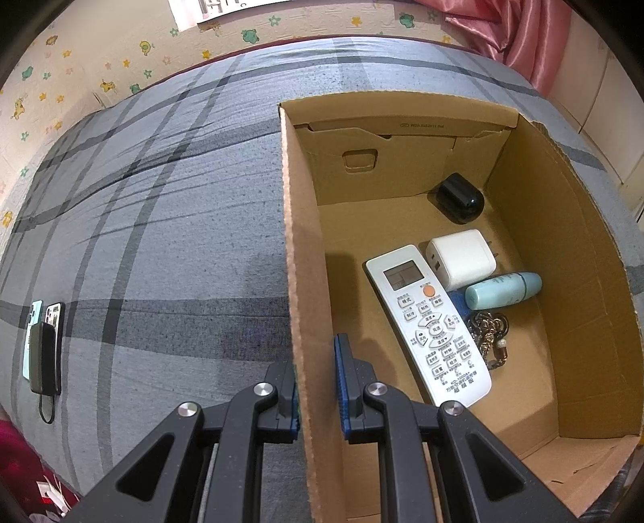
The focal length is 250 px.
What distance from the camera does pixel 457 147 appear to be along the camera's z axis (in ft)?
0.587

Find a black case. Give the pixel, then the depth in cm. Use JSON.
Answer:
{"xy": [461, 198], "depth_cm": 19.3}

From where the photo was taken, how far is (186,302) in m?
0.213

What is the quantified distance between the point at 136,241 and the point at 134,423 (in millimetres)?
220

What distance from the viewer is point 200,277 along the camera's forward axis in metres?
0.223

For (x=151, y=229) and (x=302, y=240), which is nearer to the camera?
(x=302, y=240)

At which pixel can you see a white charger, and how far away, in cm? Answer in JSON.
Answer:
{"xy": [461, 258], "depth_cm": 17.0}

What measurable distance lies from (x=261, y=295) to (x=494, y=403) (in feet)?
0.724

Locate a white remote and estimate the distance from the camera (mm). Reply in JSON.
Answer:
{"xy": [429, 326], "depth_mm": 161}

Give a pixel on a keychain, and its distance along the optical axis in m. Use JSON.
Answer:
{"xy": [489, 336], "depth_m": 0.158}

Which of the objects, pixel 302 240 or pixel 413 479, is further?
pixel 302 240

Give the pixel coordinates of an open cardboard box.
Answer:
[572,258]

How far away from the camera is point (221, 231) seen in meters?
0.244

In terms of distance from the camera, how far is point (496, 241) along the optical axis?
0.201m

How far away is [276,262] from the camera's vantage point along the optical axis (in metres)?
0.220

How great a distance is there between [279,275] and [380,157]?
0.448 ft

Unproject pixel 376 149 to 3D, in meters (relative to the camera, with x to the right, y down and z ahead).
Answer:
(0.049, -0.109, 0.184)

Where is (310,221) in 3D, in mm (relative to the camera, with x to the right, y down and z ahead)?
(-4, -30, 126)

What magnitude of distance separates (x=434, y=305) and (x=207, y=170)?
31.9cm

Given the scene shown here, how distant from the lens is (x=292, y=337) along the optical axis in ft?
0.261

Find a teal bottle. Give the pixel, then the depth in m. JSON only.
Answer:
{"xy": [503, 291], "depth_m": 0.159}

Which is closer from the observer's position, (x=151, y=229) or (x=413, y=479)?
(x=413, y=479)

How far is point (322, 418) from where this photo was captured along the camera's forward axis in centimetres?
8.0
